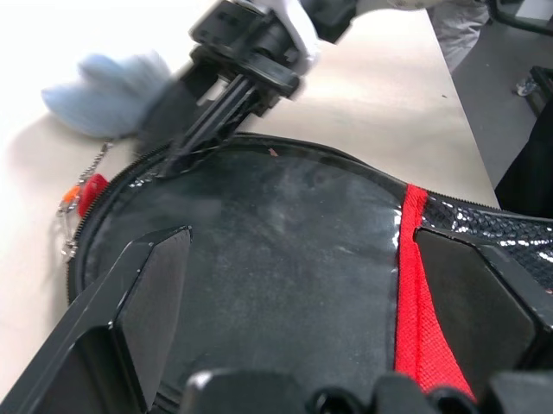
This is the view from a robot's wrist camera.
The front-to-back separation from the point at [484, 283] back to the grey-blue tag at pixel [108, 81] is 15.4 cm.
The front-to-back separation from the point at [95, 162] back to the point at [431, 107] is 9.4 cm.
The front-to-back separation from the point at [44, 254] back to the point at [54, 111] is 5.8 cm.
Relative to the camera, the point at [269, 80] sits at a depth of 17.7 cm.
